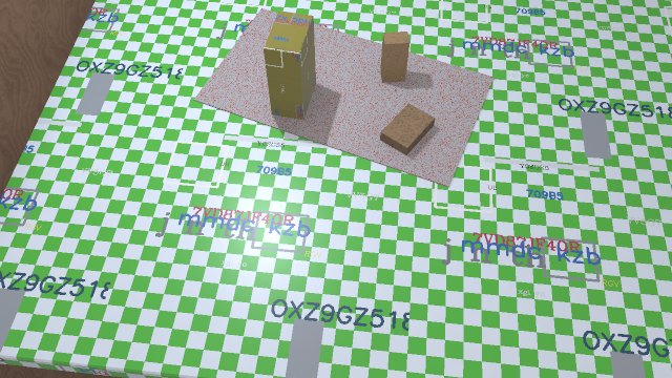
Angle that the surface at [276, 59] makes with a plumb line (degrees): 0
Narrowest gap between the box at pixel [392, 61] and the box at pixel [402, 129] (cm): 6
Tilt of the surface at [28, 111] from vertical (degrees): 0
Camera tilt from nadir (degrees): 35
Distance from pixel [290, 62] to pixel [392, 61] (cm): 17
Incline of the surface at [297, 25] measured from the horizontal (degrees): 0
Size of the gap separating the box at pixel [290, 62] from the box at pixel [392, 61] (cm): 10
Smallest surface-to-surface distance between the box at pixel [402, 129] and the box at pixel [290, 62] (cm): 11
